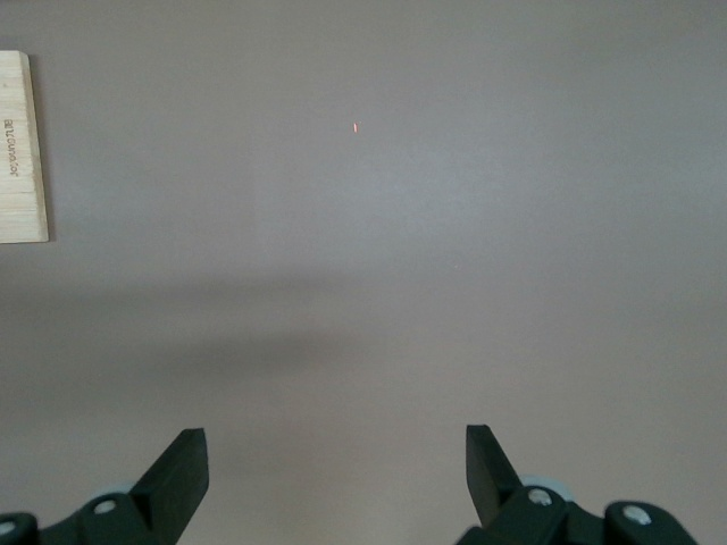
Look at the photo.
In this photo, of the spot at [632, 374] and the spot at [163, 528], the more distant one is the spot at [632, 374].
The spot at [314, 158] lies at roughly 59 cm from the camera.
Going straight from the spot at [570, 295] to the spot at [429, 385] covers 24 cm.
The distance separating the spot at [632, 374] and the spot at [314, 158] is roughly 55 cm.
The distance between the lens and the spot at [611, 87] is 59 cm.
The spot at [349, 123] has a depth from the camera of 58 cm.
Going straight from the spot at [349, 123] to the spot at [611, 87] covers 36 cm.
